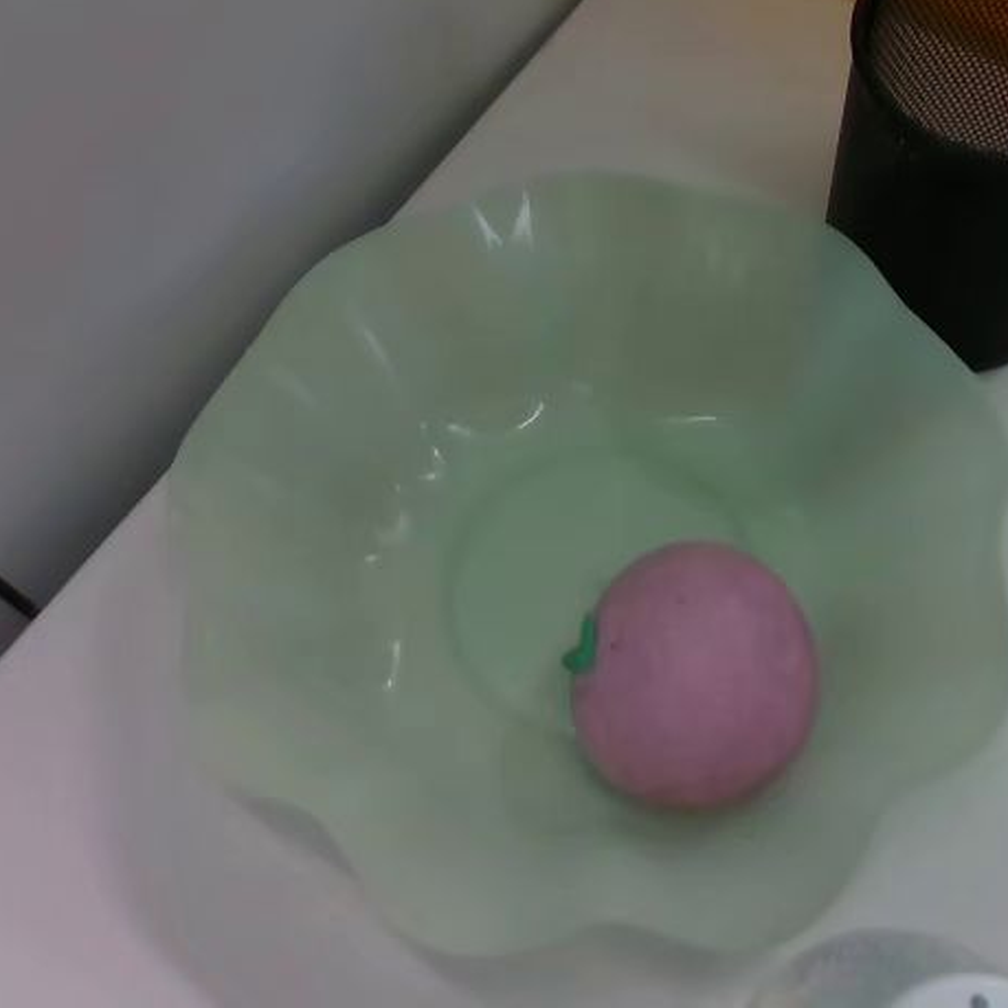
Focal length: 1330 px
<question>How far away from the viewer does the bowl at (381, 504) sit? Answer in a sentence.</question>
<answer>It's roughly 397 millimeters from the lens.</answer>
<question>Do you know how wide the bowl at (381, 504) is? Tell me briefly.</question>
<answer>Around 208 millimeters across.</answer>
